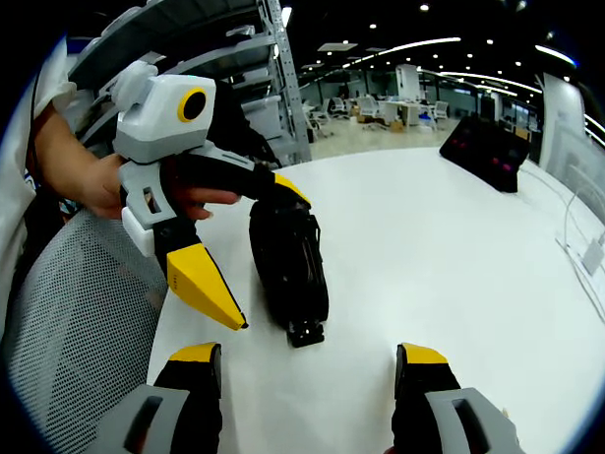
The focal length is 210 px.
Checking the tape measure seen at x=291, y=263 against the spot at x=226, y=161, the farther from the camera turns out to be the spot at x=226, y=161.
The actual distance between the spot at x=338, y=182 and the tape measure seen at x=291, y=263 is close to 24 cm.
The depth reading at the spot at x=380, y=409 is 9 cm.
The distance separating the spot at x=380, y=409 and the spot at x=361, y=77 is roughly 618 cm.
